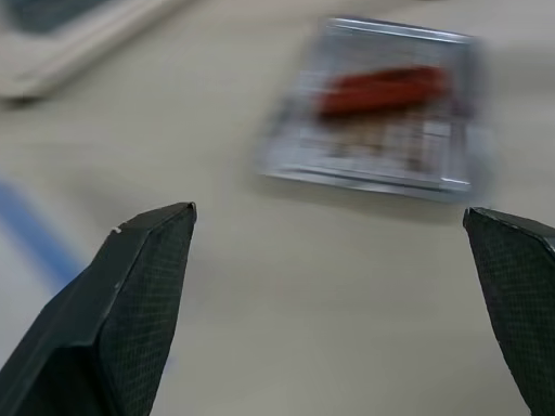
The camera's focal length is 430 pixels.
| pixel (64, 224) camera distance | 26 centimetres |
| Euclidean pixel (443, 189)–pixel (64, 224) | 22 centimetres |
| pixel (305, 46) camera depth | 39 centimetres |
